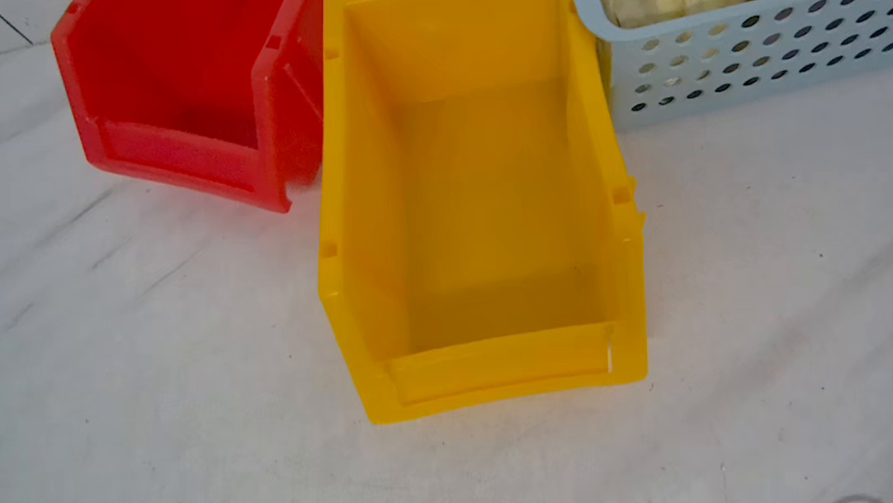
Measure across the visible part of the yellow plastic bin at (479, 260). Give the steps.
Real span: about 11.9 cm
Edges: (323, 212), (621, 161)
Span in the image = sqrt((621 - 323)^2 + (212 - 161)^2) = 302 px
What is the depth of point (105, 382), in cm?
28.1
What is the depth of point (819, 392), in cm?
25.0
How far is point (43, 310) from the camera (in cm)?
29.9
